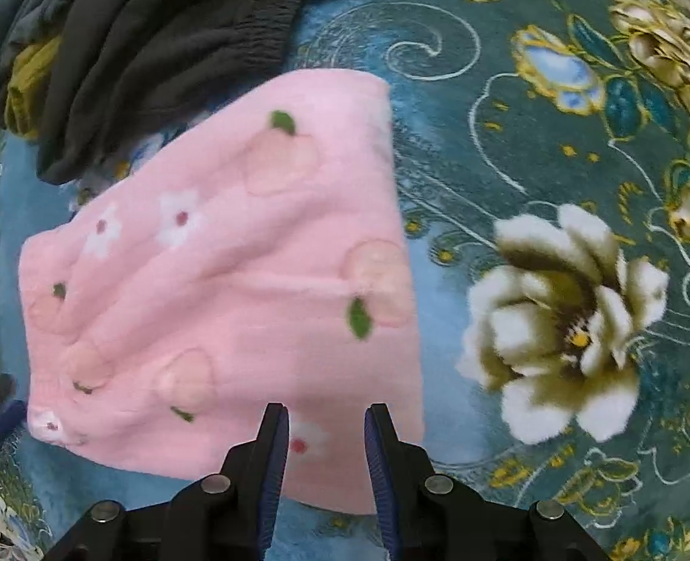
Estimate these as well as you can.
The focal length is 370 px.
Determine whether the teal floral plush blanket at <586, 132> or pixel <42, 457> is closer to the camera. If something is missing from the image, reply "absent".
The teal floral plush blanket at <586, 132>
